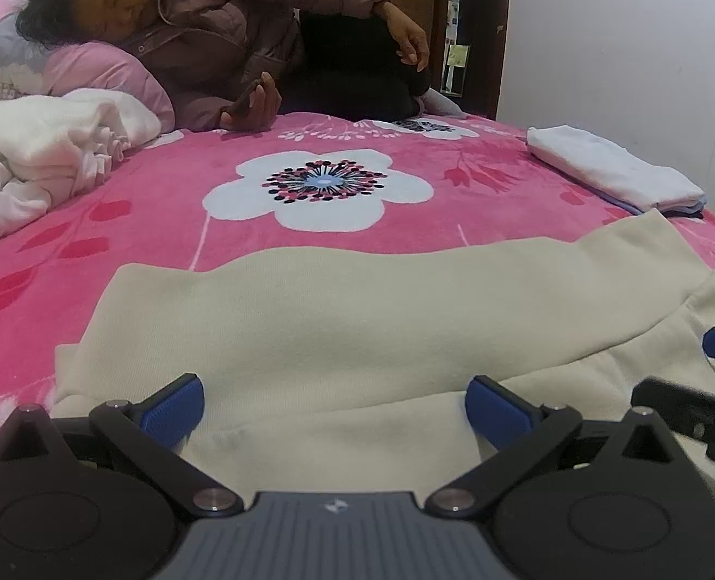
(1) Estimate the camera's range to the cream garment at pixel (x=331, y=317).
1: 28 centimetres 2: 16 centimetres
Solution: 2
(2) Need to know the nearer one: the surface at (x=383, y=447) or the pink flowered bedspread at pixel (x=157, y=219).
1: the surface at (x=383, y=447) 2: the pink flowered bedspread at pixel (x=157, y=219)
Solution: 1
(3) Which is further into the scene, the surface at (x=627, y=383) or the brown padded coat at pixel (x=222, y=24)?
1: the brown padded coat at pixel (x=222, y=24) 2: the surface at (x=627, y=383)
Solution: 1
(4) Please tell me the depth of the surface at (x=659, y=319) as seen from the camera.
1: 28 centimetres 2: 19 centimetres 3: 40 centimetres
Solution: 2
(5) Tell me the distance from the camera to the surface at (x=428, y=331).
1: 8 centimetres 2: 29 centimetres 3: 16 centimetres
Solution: 3
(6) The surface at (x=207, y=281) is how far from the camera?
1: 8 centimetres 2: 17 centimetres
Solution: 2
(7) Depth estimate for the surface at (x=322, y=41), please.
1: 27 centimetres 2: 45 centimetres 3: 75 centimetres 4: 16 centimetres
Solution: 3
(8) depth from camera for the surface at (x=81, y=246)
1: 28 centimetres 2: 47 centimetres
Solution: 1
